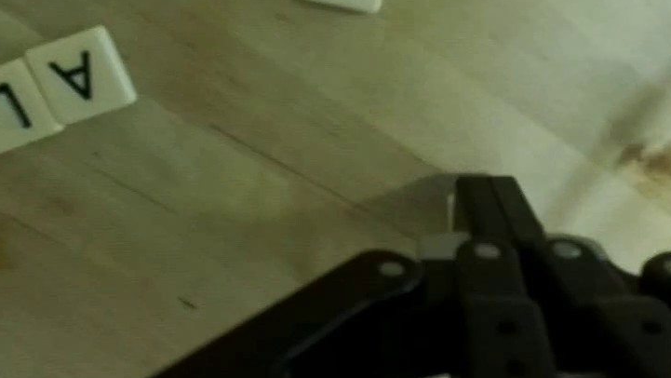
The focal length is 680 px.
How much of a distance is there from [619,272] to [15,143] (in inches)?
5.34

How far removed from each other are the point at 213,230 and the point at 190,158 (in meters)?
0.020

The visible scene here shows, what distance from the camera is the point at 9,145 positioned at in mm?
163

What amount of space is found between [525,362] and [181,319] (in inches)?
4.71

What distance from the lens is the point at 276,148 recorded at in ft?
0.554

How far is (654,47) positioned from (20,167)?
156 mm

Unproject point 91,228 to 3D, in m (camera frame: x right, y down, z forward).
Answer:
(-0.062, 0.010, 0.177)

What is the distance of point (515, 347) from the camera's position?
9.3 centimetres

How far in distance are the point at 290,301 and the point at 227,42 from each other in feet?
0.236

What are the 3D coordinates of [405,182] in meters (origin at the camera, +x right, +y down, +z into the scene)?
(0.018, -0.002, 0.173)

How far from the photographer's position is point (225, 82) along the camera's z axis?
162 millimetres

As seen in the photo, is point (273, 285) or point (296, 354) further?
point (273, 285)

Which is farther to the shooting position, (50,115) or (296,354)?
(50,115)

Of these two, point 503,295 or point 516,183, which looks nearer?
point 503,295

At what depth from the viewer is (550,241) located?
0.130 meters

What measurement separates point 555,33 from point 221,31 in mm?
78

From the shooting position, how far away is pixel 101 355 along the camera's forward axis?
0.193m

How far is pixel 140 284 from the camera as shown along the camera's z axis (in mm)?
184

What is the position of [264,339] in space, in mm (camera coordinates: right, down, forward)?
(-10, 22, 102)

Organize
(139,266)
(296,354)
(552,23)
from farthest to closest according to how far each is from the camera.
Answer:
1. (139,266)
2. (552,23)
3. (296,354)

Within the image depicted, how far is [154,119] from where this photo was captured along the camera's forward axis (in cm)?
16.6

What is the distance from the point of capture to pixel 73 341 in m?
0.191

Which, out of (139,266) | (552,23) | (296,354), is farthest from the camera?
(139,266)
